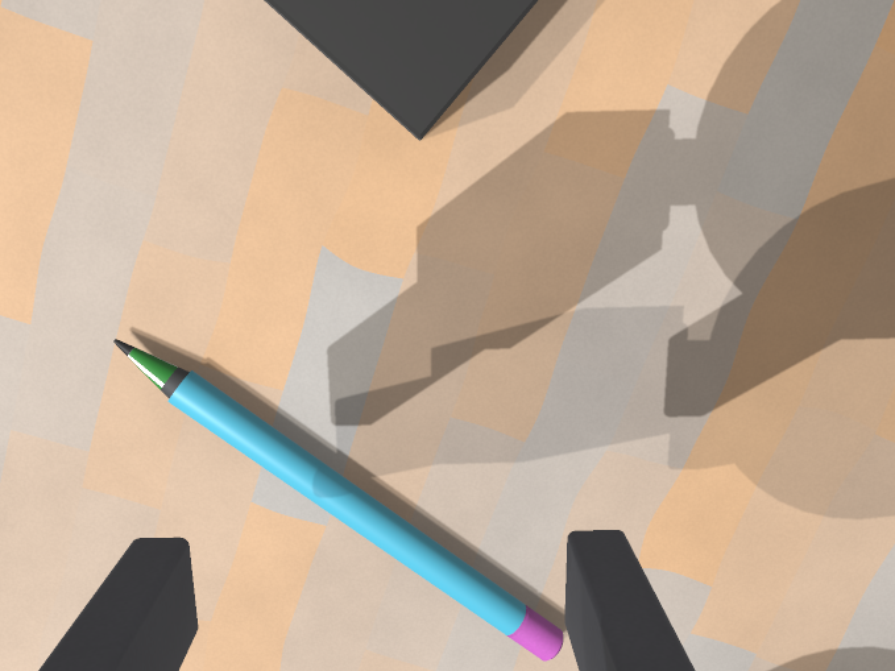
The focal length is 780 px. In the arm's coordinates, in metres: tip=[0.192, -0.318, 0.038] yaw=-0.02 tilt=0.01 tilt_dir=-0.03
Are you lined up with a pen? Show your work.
Pen: pixel (348, 502)
Where the gripper would land: (388, 462)
Offset right in the image ≈ -0.011 m
Offset up in the image ≈ -0.007 m
Image right, in the arm's axes = (cos(yaw), sin(yaw)) = (cos(-0.02), sin(-0.02)) = (1.000, -0.020)
Image up, in the arm's axes = (-sin(yaw), cos(yaw)) = (0.020, 1.000)
Move = offset right × image right + offset up × image up = -0.011 × (1.000, -0.020) + (-0.007) × (0.020, 1.000) = (-0.011, -0.007) m
New position = tip + move = (0.192, -0.318) + (-0.011, -0.007) = (0.181, -0.325) m
Distance to move = √((-0.011)² + (-0.007)²) = 0.013 m
Lined up (within 0.02 m)? 0.013 < 0.02, so yes
